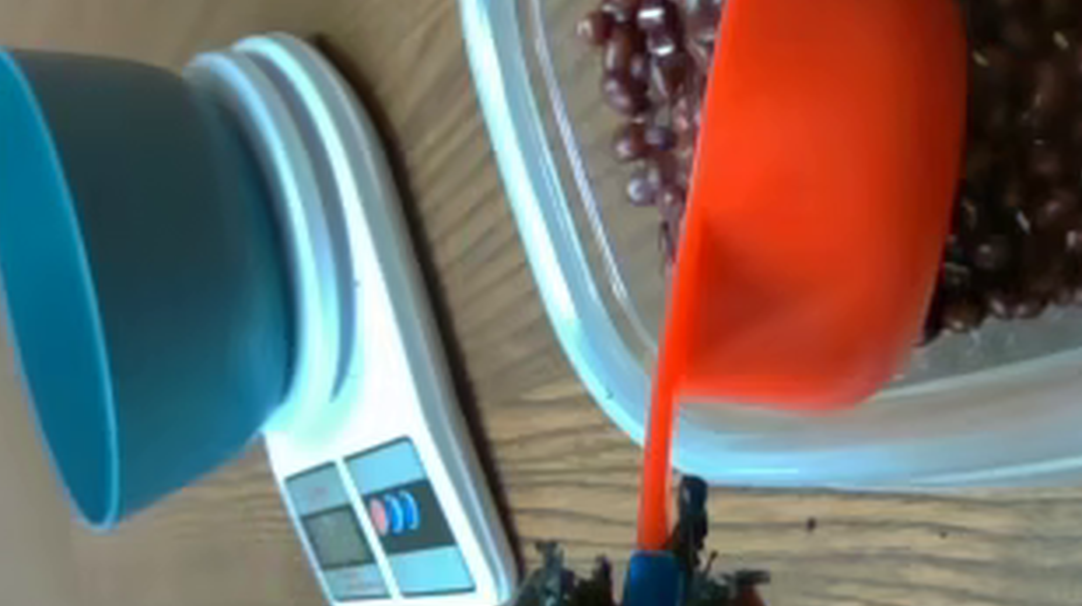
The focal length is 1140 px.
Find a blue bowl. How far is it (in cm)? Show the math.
Location: (131, 215)
Edge pixels: (87, 59), (191, 477)
Apparent span = sqrt((191 - 87)**2 + (477 - 59)**2) = 431 px
Real span ~ 13.7 cm
Depth = focal length * real span / apparent span = 1140 * 13.7 / 431 = 36.2 cm
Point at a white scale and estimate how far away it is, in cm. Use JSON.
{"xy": [379, 471], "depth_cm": 39.5}
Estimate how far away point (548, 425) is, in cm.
34.4
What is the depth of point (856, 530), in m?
0.251
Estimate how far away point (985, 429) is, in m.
0.129
